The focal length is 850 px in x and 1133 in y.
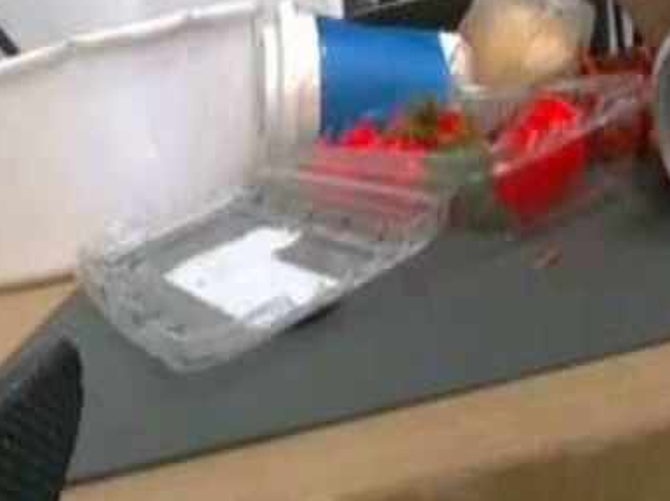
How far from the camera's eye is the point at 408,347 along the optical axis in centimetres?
25.1

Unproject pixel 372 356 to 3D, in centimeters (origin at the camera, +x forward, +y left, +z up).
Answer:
(25.2, -1.2, -2.4)

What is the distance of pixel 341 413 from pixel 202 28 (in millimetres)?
286

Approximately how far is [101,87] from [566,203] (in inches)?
9.79

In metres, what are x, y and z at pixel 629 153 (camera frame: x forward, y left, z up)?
(0.340, -0.119, 0.029)

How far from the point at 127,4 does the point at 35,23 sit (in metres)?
0.091

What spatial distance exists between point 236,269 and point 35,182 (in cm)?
16.1

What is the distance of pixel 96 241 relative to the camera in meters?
0.463

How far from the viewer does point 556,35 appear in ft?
1.700

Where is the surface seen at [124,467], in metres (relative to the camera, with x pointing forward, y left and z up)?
(0.222, 0.055, -0.043)

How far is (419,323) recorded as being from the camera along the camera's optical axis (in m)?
0.267

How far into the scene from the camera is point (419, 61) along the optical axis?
51.2cm

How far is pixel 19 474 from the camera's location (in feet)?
0.321

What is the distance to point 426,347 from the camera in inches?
9.78

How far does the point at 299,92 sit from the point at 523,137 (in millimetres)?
200

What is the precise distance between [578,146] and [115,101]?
0.251 metres

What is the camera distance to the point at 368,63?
1.657ft

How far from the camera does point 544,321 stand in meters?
0.246
